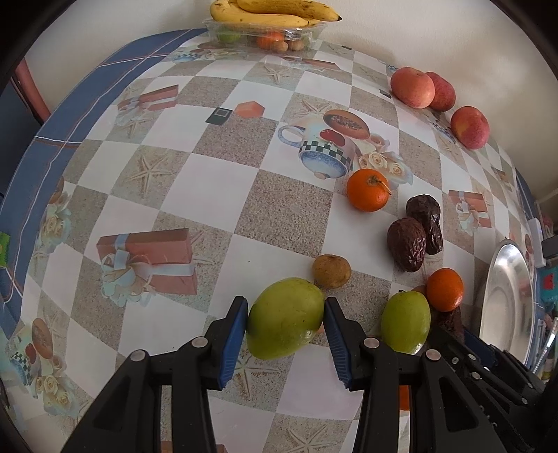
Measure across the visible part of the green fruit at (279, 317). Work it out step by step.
Actual size ≈ 3.5 cm
Edge pixels: (254, 302), (312, 337)
Apparent size = √((312 - 254)² + (337 - 302)²) = 68 px
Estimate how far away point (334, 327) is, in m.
0.088
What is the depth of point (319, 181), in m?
0.178
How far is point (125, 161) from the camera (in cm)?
16.1
